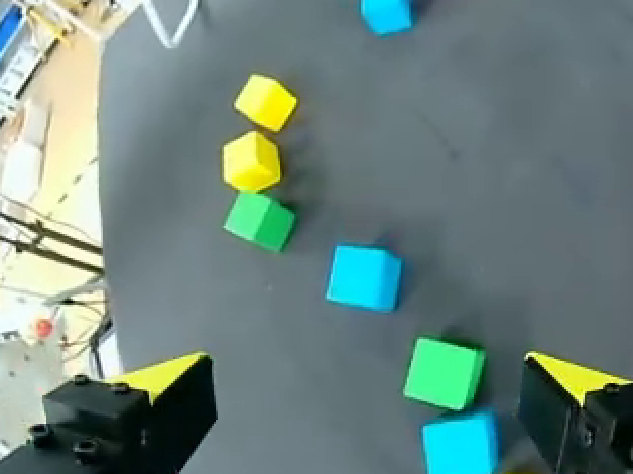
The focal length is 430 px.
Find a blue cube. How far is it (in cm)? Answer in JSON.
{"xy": [361, 277], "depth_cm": 22.1}
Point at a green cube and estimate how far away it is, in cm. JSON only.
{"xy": [442, 378], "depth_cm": 18.7}
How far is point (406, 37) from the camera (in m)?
0.304
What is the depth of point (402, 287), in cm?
24.3
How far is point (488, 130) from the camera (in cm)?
25.3
